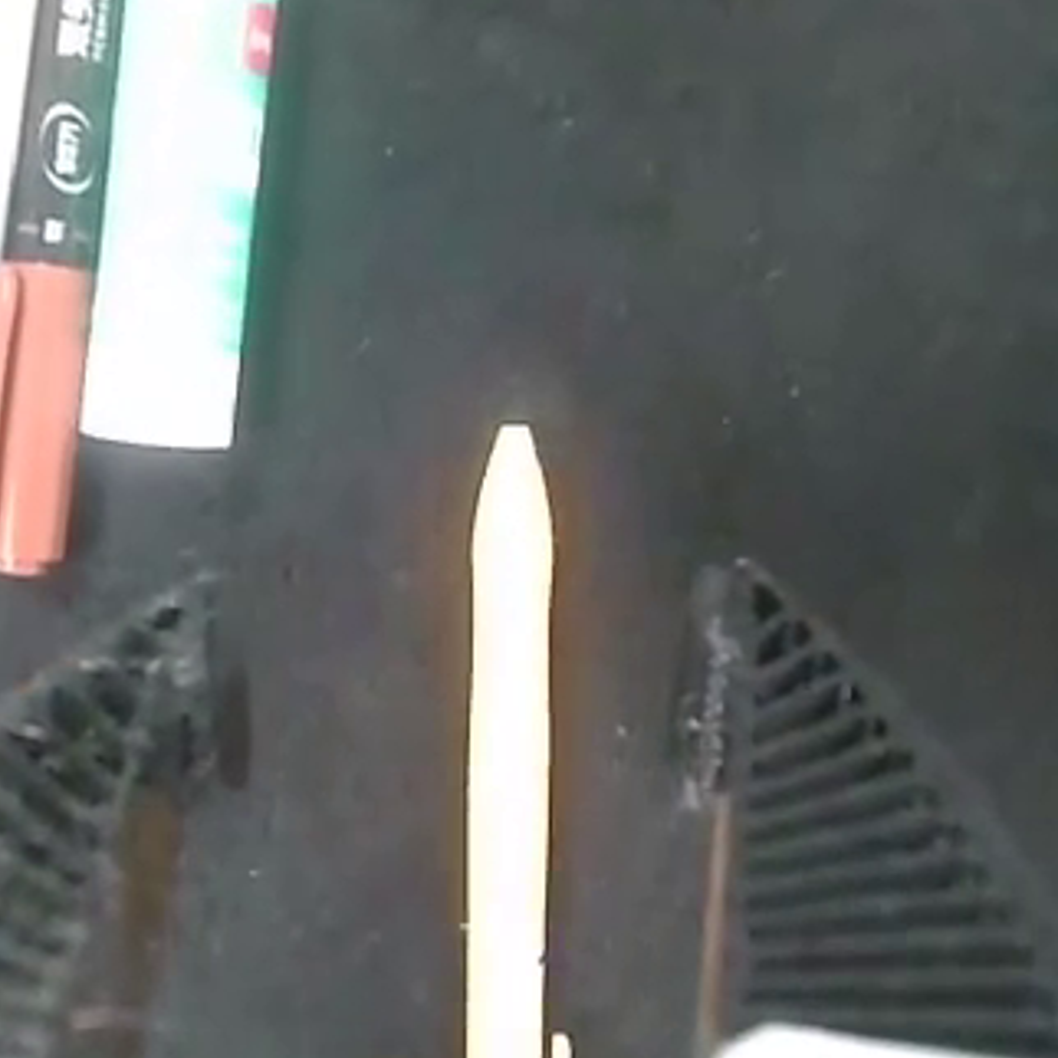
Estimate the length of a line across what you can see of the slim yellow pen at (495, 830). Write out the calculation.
Real size ~ 1.2 cm
Edge pixels: (464, 830), (550, 831)
Size in the image = sqrt((550 - 464)**2 + (831 - 830)**2) = 86 px
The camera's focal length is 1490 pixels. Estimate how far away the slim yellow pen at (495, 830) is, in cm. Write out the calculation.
Depth = focal length * real size / size in the image = 1490 * 1.2 / 86 = 20.8 cm
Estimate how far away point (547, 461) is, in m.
0.210
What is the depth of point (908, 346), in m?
0.215
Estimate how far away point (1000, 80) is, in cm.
21.5
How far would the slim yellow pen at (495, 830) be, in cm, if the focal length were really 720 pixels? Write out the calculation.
Depth = focal length * real size / size in the image = 720 * 1.2 / 86 = 10.0 cm
